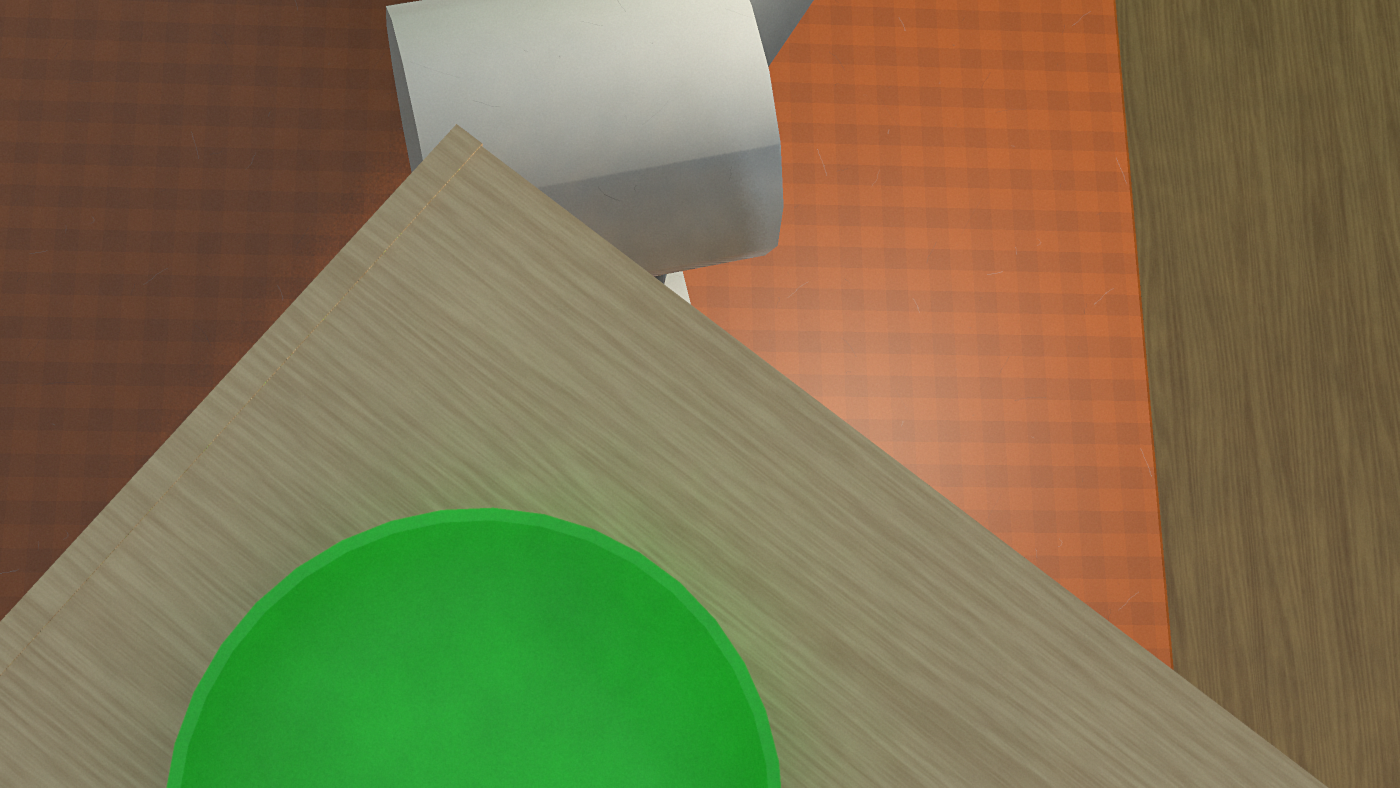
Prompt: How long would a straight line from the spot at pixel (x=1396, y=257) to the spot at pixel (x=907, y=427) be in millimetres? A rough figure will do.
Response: 1224 millimetres

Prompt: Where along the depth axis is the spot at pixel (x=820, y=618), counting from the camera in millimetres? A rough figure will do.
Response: 477 millimetres

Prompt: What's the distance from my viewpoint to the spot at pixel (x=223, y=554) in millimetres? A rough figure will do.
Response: 467 millimetres

